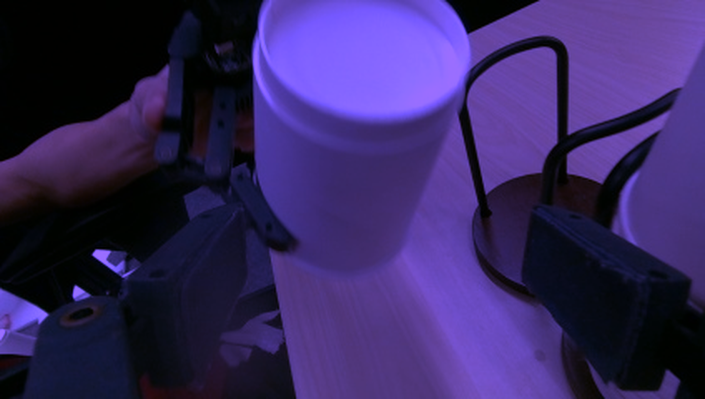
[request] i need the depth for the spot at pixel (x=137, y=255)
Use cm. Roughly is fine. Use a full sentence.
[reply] The camera is separated from the spot at pixel (x=137, y=255) by 44 centimetres.
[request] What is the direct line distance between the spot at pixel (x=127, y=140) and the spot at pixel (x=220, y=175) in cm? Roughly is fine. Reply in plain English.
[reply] Straight-line distance, the spot at pixel (x=127, y=140) to the spot at pixel (x=220, y=175): 22 centimetres.
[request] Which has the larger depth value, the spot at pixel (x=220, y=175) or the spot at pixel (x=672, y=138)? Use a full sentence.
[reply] When the spot at pixel (x=220, y=175) and the spot at pixel (x=672, y=138) are compared by camera distance, the farther is the spot at pixel (x=220, y=175).
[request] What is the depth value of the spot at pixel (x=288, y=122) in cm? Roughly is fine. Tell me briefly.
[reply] The depth of the spot at pixel (x=288, y=122) is 11 centimetres.
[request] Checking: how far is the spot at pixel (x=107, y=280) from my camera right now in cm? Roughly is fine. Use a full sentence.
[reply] The range from the camera to the spot at pixel (x=107, y=280) is 145 centimetres.
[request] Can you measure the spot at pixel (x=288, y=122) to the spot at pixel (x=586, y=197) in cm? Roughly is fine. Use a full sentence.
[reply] The Euclidean distance from the spot at pixel (x=288, y=122) to the spot at pixel (x=586, y=197) measures 24 centimetres.
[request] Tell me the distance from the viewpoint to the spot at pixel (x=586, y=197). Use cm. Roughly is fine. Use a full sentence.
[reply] The camera is separated from the spot at pixel (x=586, y=197) by 26 centimetres.
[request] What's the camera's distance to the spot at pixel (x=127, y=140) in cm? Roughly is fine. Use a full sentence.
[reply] Along the camera's viewing axis, the spot at pixel (x=127, y=140) is 32 centimetres out.
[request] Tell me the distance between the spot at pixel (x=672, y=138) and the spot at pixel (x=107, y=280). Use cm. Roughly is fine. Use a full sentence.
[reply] The distance from the spot at pixel (x=672, y=138) to the spot at pixel (x=107, y=280) is 176 centimetres.
